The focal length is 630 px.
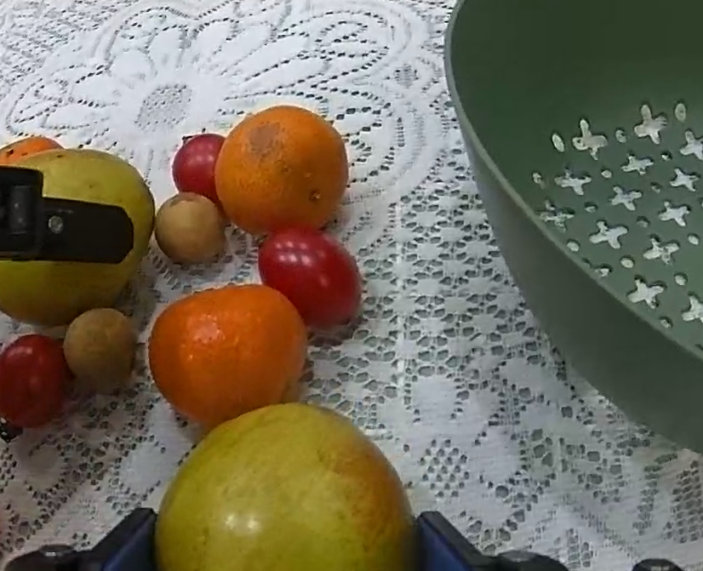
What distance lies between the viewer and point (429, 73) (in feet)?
0.916

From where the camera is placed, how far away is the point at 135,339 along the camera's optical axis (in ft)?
0.685

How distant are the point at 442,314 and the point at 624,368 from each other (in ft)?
0.288

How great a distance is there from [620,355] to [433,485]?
77 millimetres

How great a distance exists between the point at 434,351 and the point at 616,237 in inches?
3.22

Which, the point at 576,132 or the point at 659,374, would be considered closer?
the point at 659,374

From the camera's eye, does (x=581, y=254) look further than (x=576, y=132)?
No

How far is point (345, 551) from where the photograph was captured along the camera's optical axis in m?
0.108

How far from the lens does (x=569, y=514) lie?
6.58 inches

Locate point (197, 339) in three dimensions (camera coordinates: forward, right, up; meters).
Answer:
(0.170, -0.042, -0.014)

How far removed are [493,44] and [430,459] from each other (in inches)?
5.29

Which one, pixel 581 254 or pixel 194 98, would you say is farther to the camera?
pixel 194 98

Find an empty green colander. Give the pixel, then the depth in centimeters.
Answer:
[554,81], 22.7 centimeters

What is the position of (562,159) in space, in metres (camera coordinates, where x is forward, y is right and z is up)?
(0.235, 0.081, 0.050)

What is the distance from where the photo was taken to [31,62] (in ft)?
1.154

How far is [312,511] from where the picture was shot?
0.359ft

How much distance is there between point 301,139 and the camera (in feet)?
0.673

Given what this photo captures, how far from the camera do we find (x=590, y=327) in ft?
0.424
